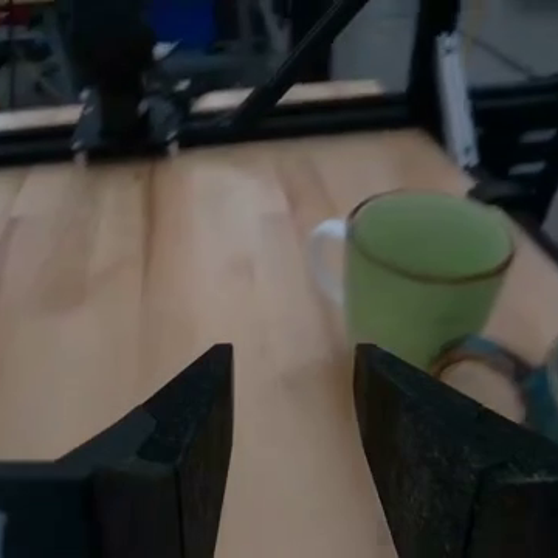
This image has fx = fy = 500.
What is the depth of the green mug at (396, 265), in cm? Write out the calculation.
Actual size ≈ 11.4 cm
Edge pixels: (312, 233), (493, 302)
Size in the image = √((493 − 312)² + (302 − 233)²) = 194 px
Distance from the camera = focal length × actual size ÷ size in the image = 500 × 11.4 ÷ 194 = 29.4 cm
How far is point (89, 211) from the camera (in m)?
0.503
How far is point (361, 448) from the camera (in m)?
0.289
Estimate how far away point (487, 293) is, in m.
0.251
